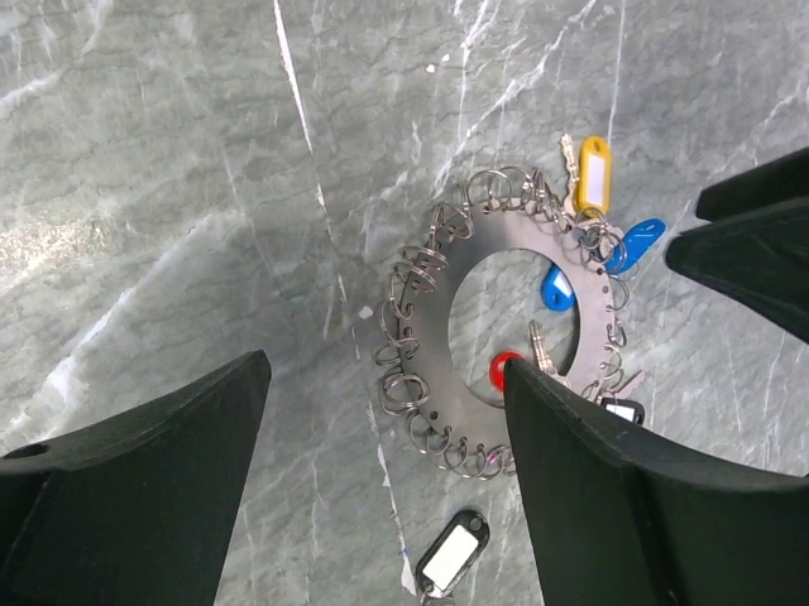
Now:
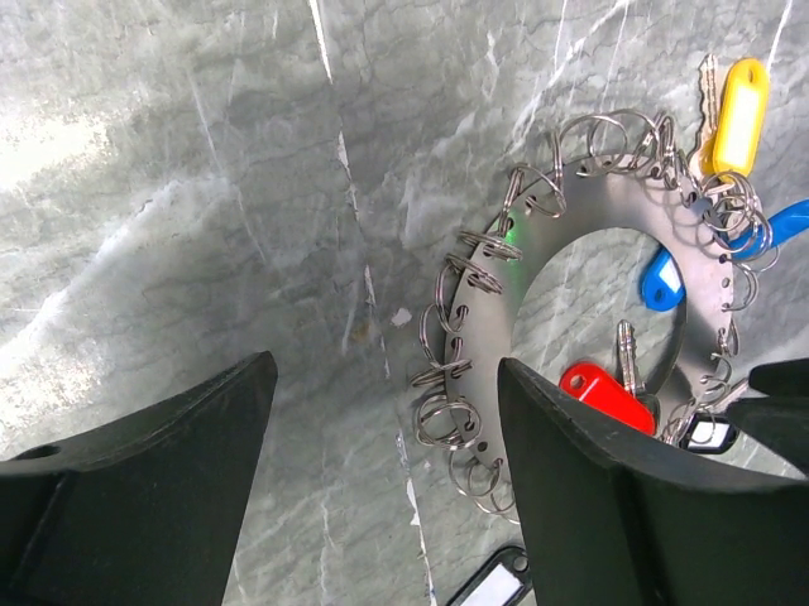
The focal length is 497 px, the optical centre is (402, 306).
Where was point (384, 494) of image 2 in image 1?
[360, 456]
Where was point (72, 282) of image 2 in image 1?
[140, 281]
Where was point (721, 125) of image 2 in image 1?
[581, 179]
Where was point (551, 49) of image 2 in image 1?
[455, 131]
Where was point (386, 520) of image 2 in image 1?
[362, 481]
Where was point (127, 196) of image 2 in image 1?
[179, 224]
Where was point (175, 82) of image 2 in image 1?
[213, 152]
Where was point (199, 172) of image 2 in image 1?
[226, 208]
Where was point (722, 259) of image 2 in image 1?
[599, 272]
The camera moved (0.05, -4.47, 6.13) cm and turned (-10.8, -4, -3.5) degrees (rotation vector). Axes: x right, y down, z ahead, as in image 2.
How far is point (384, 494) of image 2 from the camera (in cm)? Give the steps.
Same point in image 1: (360, 456)
Lens distortion: small
With the camera's turn undone = (360, 456) rotated by (10.8, 4, 3.5) degrees = (390, 356)
Disparity in y = 356 − 494 = -138 px
Pixels from centre = 356 − 306 = 50 px
Depth = (focal length × move down − pixels from centre × move ahead) / disparity = (497 × (-4.47) − 50 × 6.13) / (-138) = (-2221.59 − 306.5) / (-138) = -2528.09 / (-138) = 18.3 cm
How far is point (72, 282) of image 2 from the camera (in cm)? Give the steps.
Same point in image 1: (140, 281)
Lens distortion: small
With the camera's turn undone = (140, 281) rotated by (10.8, 4, 3.5) degrees = (181, 172)
Disparity in y = 172 − 282 = -110 px
Pixels from centre = 172 − 306 = -134 px
Depth = (focal length × move down − pixels from centre × move ahead) / disparity = (497 × (-4.47) − (-134) × 6.13) / (-110) = (-2221.59 − (-821.42)) / (-110) = -1400.17 / (-110) = 12.7 cm
